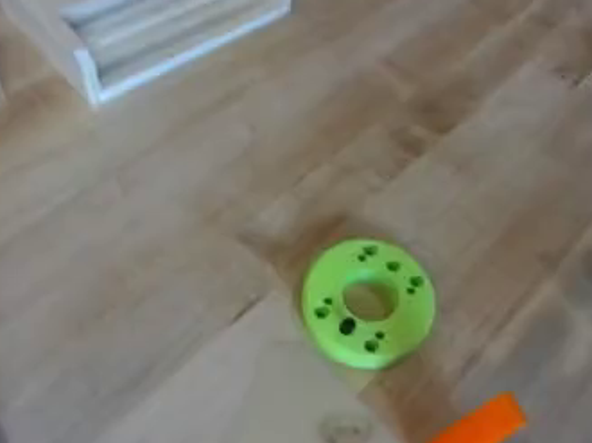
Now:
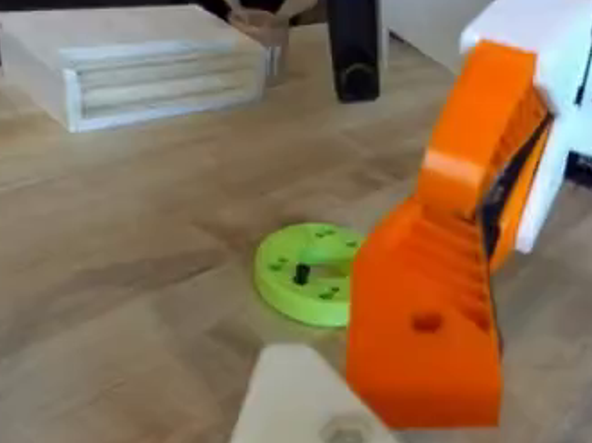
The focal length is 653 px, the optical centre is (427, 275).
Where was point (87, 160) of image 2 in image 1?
[116, 150]
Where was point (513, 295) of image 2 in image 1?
[552, 297]
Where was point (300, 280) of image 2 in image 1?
[346, 331]
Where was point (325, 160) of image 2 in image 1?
[363, 113]
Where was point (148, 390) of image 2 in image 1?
out of view
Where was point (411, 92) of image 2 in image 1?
out of view
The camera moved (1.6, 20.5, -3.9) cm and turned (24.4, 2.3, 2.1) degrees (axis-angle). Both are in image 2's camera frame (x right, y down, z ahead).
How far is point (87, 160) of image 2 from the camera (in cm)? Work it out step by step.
Match in image 1: (116, 150)
Lens distortion: small
With the camera's turn undone = (116, 150) rotated by (-24.4, -2.3, -2.1) degrees = (79, 445)
Shift in y = 445 − 160 = 285 px
Pixels from centre = 445 − 275 = 170 px
Depth = (focal length × move down − pixels from centre × move ahead) / shift = (653 × 20.5 − 170 × (-3.9)) / 285 = (13386.5 − (-663)) / 285 = 14049.5 / 285 = 49.3 cm
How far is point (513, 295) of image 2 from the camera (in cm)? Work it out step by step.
Match in image 1: (552, 297)
Lens distortion: small
With the camera's turn undone = (552, 297) rotated by (-24.4, -2.3, -2.1) degrees = (543, 592)
Shift in y = 592 − 295 = 297 px
Pixels from centre = 592 − 275 = 317 px
Depth = (focal length × move down − pixels from centre × move ahead) / shift = (653 × 20.5 − 317 × (-3.9)) / 297 = (13386.5 − (-1236.3)) / 297 = 14622.8 / 297 = 49.2 cm
